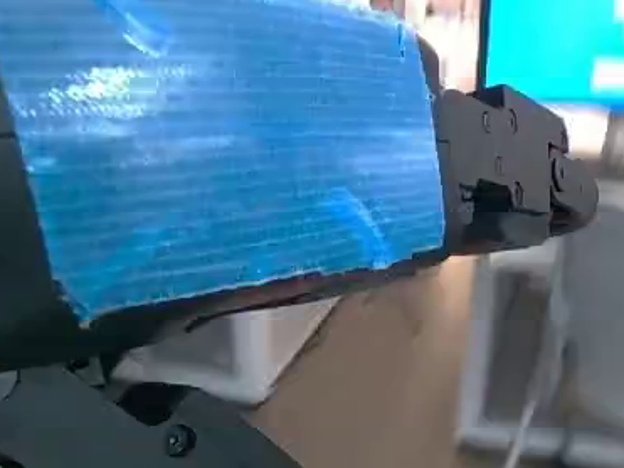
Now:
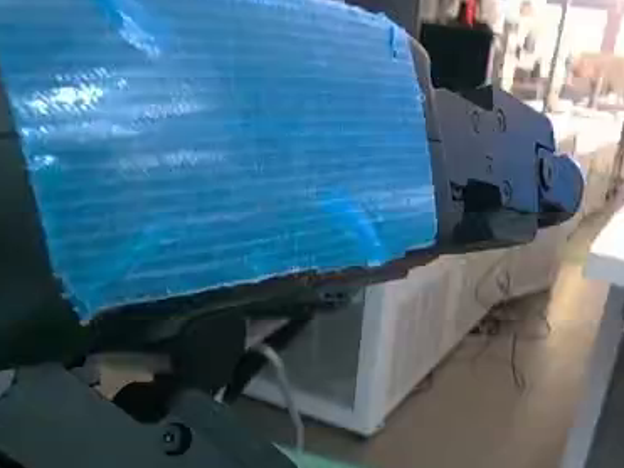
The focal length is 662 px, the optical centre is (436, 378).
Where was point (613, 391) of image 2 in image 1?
[497, 323]
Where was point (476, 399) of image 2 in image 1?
[370, 347]
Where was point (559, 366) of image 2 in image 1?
[453, 300]
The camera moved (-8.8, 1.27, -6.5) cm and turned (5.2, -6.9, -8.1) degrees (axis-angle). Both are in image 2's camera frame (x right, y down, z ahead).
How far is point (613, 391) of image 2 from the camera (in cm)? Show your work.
In image 1: (497, 323)
Lens distortion: small
Corrected for the turn = (497, 323) rotated by (-5.2, 6.9, 8.1) degrees = (581, 398)
Parallax in x = 581 - 613 = -32 px
Pixels from centre = 581 - 436 = 145 px
Depth = (focal length × move right - pixels from centre × move ahead) / parallax = (662 × (-8.8) - 145 × (-6.5)) / (-32) = (-5825.6 - (-942.5)) / (-32) = -4883.1 / (-32) = 152.6 cm
